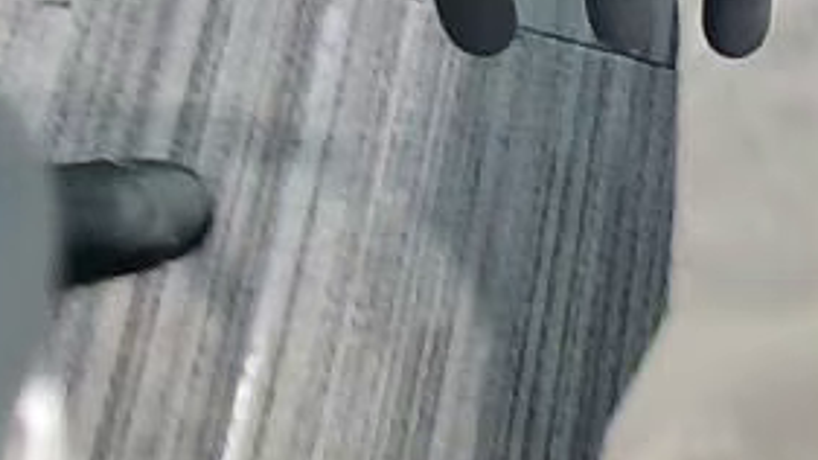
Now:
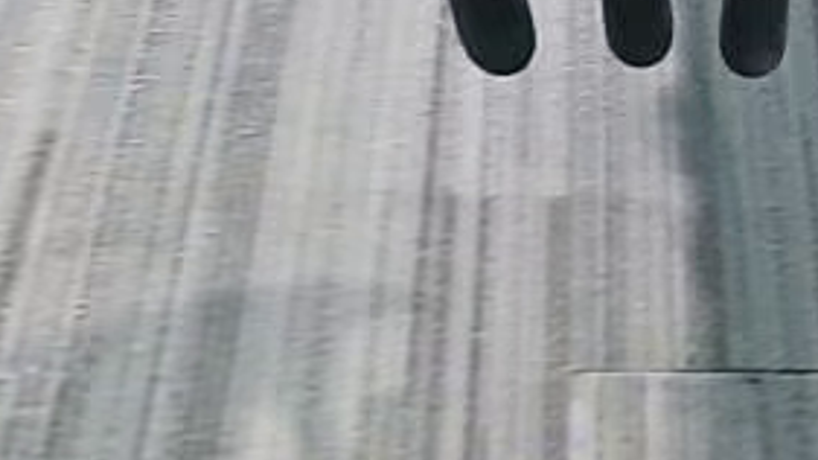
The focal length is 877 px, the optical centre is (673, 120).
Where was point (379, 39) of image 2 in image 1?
out of view
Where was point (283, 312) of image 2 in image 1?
out of view
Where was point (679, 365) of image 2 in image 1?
hidden
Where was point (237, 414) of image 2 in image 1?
out of view
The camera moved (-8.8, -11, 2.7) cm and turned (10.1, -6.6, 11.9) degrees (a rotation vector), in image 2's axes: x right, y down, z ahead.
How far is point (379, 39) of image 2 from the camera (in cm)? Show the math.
Match in image 1: out of view, so can't triangulate
Depth: about 62.7 cm
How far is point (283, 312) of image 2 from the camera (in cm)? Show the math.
Match in image 1: out of view, so can't triangulate
Depth: about 53.4 cm
